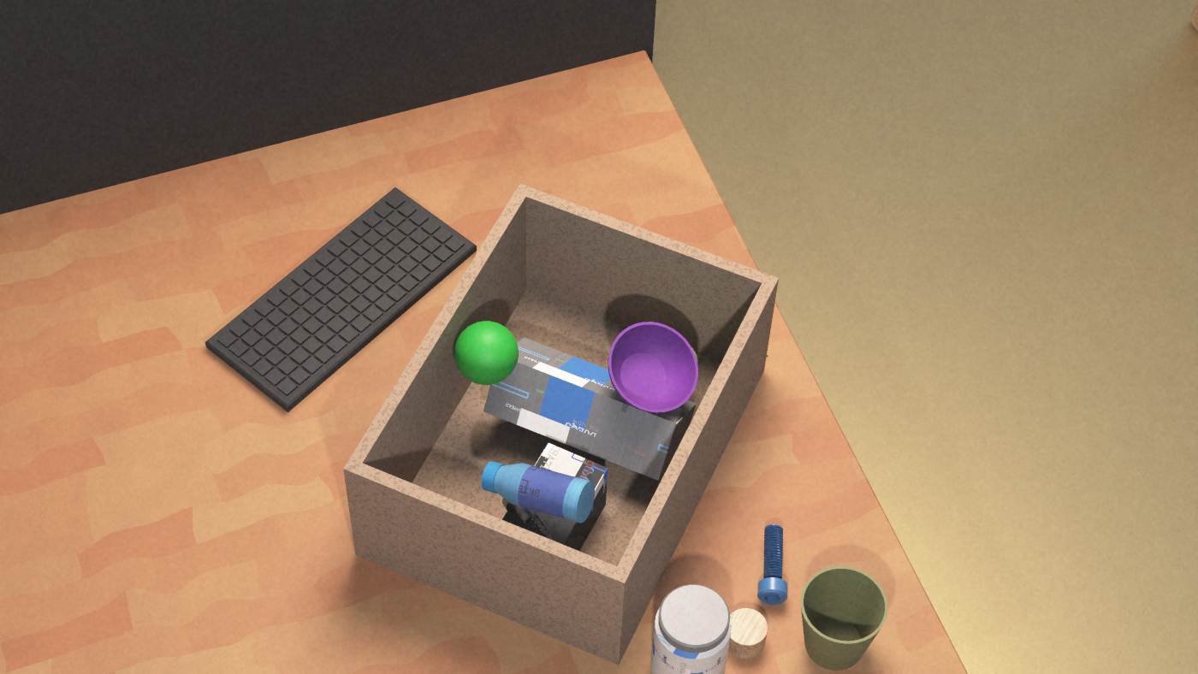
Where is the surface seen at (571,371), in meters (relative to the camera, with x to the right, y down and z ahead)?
(-0.030, 0.037, 2.207)

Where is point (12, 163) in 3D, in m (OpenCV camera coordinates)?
(-0.666, -0.197, 2.361)

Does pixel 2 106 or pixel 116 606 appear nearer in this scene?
pixel 116 606

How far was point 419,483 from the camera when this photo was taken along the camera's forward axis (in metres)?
2.216

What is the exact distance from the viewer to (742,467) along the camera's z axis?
7.354 ft

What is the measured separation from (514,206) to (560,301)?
0.566ft

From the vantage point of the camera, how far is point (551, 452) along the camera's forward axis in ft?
7.068

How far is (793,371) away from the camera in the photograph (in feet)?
7.600

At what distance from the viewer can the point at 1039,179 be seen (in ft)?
10.976

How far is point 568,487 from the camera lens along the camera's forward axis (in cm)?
203.3

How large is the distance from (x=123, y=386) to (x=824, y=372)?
1.196m

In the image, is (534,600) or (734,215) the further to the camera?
(734,215)

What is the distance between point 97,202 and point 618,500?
0.727m

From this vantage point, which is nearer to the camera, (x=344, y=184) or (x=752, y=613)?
(x=752, y=613)

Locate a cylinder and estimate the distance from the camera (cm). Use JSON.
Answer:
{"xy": [747, 633], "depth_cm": 209.3}

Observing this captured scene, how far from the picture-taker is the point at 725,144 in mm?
3372

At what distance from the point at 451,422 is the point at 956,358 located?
44.09 inches

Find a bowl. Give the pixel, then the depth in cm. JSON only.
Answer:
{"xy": [653, 367], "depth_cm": 219.4}

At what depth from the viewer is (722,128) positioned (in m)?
3.391
